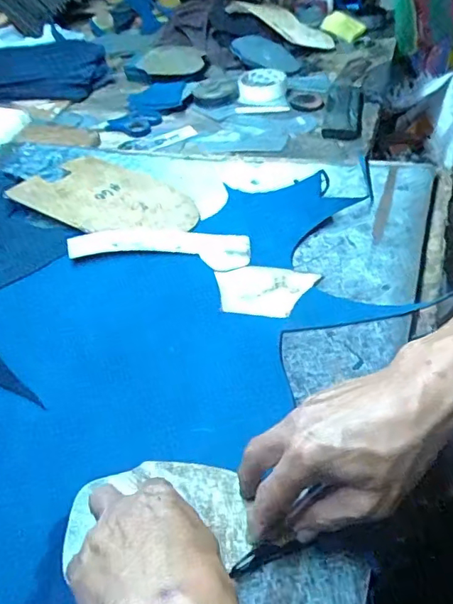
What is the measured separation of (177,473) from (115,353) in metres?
0.149

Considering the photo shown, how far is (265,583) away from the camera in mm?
342

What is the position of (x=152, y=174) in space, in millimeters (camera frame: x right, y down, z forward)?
(-102, -175, 693)

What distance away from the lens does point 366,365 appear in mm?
441

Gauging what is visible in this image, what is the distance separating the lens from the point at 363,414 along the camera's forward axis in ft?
0.966

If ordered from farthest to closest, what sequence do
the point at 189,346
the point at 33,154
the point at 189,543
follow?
1. the point at 33,154
2. the point at 189,346
3. the point at 189,543

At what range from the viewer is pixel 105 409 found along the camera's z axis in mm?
455

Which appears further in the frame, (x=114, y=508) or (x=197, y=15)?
(x=197, y=15)

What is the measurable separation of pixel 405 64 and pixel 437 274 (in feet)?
2.519

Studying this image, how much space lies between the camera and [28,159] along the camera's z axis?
0.777 meters

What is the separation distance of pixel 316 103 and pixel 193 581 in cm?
77.0

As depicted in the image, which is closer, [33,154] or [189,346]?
[189,346]

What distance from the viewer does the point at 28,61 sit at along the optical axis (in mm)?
1002

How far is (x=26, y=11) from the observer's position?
45.80 inches

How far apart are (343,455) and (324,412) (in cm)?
3.0

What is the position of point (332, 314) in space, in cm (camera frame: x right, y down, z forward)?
(10.2, 1.2, 48.5)

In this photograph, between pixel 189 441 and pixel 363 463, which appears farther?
pixel 189 441

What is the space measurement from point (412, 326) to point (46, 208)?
0.462 m

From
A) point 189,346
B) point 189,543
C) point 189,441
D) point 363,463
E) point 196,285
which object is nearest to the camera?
point 189,543

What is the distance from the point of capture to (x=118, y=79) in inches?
39.74

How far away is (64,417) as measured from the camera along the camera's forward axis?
452 millimetres

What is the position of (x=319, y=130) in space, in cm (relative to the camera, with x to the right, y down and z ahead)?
(14.2, -26.2, 76.5)

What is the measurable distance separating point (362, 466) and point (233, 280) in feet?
0.920
